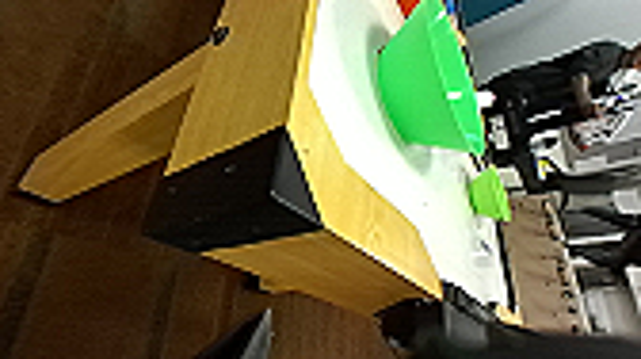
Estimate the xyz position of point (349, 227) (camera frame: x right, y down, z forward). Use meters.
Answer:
(0.021, 0.035, 0.253)

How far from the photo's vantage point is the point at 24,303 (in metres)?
0.710

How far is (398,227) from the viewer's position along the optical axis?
328 mm

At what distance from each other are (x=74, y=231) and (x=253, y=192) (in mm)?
816

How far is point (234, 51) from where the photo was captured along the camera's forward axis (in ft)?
1.077

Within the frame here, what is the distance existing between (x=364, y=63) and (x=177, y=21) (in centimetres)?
106.8

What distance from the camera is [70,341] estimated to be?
0.757 m

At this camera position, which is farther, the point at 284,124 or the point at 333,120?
the point at 333,120

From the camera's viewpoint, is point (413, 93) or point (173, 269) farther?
point (173, 269)

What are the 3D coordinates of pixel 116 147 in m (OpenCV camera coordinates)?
(-0.304, -0.049, 0.518)

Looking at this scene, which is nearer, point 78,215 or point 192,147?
point 192,147

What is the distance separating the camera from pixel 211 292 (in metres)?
1.070

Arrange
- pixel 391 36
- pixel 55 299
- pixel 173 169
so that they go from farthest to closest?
pixel 55 299 → pixel 391 36 → pixel 173 169

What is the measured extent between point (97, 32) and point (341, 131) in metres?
0.985

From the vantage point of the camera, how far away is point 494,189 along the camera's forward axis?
2.137 feet

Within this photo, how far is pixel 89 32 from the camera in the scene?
94.8 centimetres

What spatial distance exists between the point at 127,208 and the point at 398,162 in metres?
0.797

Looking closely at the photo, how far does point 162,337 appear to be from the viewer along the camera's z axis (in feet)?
3.010

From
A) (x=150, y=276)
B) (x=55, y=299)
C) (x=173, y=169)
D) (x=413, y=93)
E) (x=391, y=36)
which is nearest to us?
(x=173, y=169)

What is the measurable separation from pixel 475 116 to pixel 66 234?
0.885 meters

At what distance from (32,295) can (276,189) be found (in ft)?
2.670

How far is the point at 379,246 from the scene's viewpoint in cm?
28.5

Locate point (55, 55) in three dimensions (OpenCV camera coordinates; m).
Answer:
(-0.661, -0.310, 0.865)
